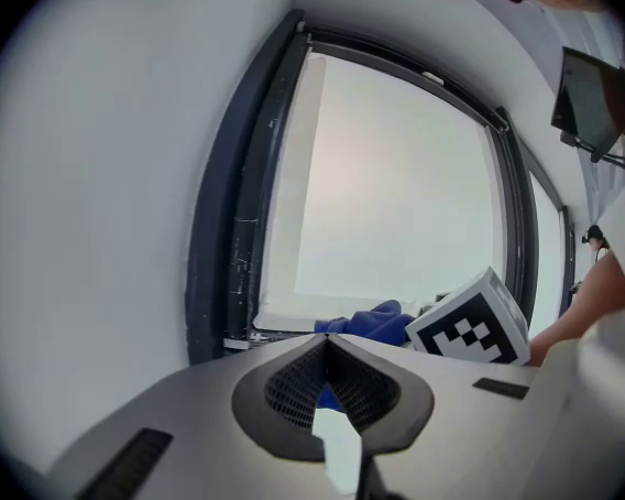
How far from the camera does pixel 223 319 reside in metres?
0.21

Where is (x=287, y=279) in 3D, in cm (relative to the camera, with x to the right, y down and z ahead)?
(-4.6, 5.4, 30.4)

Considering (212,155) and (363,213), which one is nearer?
(212,155)

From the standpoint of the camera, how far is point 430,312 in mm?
89

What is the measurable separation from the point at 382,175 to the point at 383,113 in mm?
203

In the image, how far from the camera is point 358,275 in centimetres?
32.2

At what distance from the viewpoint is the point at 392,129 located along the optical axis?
1.163ft

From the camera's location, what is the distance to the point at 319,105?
13.09 inches

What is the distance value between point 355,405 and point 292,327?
0.629 ft

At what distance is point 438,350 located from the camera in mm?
80

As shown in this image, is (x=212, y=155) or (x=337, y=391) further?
(x=212, y=155)

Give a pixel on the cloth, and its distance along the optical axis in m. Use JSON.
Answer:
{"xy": [369, 322], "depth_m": 0.180}

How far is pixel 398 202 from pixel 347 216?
0.14 m

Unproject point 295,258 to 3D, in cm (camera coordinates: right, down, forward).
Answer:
(-3.2, 1.5, 30.8)

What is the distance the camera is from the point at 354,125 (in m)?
0.34

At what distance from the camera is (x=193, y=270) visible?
0.18 m

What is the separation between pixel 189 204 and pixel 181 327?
0.15m

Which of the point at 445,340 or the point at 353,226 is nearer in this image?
the point at 445,340
